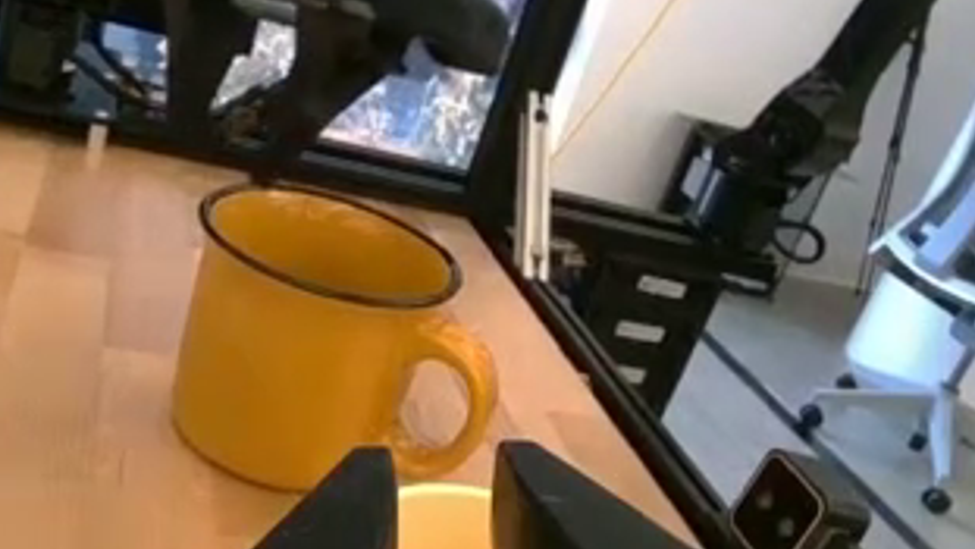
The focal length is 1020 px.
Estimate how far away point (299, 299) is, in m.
0.384
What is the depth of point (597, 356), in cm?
63.9
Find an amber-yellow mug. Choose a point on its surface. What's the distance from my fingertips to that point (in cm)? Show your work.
Where the fingertips would meet: at (445, 498), depth ~ 11.0 cm
Amber-yellow mug: at (261, 409), depth ~ 40.9 cm
Forward = object depth - fingertip depth = 40.9 - 11.0 = 29.9 cm
Right of the fingertips ~ -4.6 cm
Down from the fingertips ~ 1.7 cm
Total distance = sqrt(forward**2 + right**2 + down**2) = sqrt(29.9**2 + (-4.6)**2 + 1.7**2) = 30.3 cm
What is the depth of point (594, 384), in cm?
61.3
